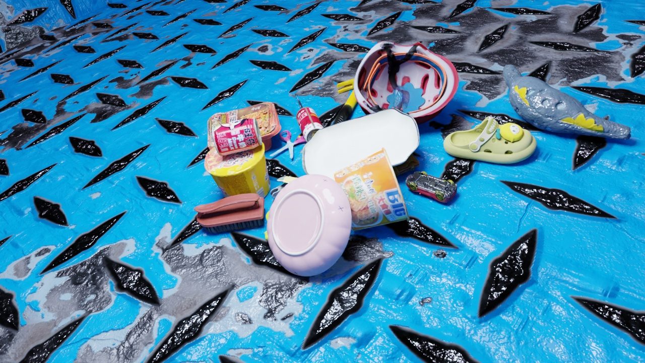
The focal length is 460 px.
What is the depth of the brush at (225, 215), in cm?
97.7
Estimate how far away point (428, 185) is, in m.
0.931
